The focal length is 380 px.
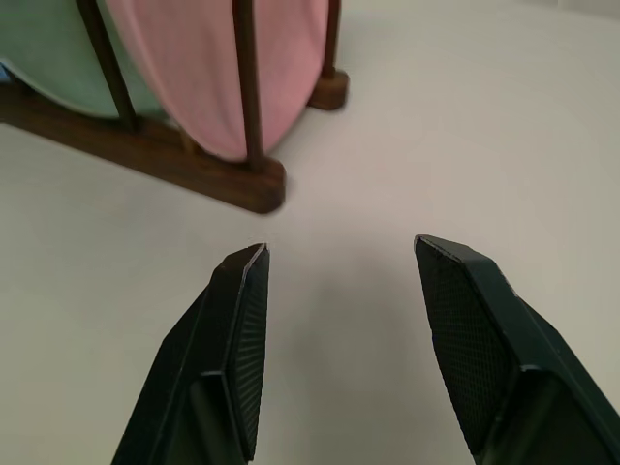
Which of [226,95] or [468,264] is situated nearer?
[468,264]

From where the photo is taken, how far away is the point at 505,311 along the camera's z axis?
0.064m

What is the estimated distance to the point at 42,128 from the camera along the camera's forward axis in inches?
8.56

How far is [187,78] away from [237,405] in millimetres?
116

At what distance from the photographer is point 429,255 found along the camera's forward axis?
0.091 m

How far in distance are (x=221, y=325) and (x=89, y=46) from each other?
19.0cm

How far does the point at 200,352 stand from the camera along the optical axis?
0.202ft

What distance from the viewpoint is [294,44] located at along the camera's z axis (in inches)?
8.46

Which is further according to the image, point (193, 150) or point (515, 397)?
point (193, 150)

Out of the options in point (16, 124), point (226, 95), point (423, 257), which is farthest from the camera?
point (16, 124)

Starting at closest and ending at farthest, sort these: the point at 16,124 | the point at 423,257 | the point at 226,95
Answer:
the point at 423,257
the point at 226,95
the point at 16,124

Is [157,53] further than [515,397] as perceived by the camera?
Yes

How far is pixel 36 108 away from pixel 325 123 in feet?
0.558

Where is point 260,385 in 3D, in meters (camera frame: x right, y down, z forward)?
(-0.009, 0.031, 0.078)

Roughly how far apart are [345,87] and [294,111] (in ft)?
0.144

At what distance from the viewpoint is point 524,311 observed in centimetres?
6.4

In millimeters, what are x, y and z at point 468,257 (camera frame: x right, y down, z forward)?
(33, 5, 77)

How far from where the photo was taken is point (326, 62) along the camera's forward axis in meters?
0.240

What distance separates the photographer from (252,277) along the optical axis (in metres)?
0.078

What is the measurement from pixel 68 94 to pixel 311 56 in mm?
136

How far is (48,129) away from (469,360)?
0.243 metres

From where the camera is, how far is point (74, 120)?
21.4cm

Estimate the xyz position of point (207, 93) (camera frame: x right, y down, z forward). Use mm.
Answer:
(-39, -55, 152)
